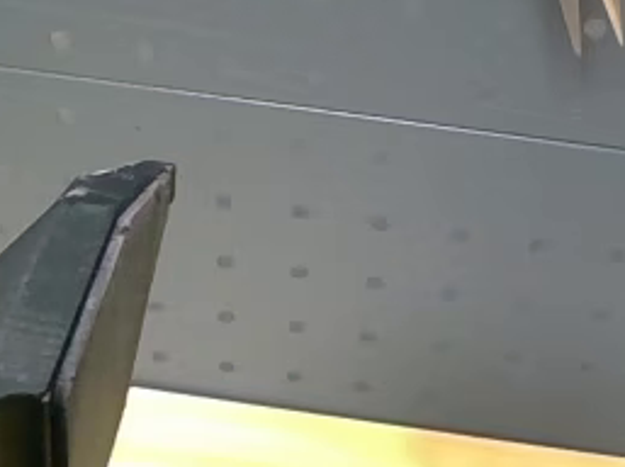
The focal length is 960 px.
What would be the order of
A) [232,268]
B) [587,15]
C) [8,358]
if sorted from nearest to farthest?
[8,358], [587,15], [232,268]

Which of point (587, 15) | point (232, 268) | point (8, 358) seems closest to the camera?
point (8, 358)

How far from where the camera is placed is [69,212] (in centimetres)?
10.2

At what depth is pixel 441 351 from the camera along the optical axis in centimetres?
31.4

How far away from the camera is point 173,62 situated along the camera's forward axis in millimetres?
260

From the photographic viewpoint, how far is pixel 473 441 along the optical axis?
32.8cm

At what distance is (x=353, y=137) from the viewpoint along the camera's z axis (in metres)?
0.27

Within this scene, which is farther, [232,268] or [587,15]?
[232,268]

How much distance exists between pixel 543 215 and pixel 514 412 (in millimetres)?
85

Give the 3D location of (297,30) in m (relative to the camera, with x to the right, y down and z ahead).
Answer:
(-0.004, -0.052, 0.248)

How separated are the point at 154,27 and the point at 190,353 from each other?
0.409 ft

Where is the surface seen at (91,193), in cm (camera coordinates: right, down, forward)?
(-2.4, -0.4, 10.6)

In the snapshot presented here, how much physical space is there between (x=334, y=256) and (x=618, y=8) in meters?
0.12

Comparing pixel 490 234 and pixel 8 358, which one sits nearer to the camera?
pixel 8 358

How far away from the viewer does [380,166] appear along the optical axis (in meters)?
0.27

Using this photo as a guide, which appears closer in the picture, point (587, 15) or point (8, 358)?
point (8, 358)

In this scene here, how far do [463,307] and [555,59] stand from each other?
0.09m

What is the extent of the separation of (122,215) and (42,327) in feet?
0.06

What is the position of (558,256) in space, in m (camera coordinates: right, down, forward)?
(0.072, 0.007, 0.281)

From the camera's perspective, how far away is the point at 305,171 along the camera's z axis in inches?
10.89

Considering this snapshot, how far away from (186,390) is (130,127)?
0.367 ft

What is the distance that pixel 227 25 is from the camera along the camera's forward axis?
0.25 m

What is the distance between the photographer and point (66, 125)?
280 millimetres
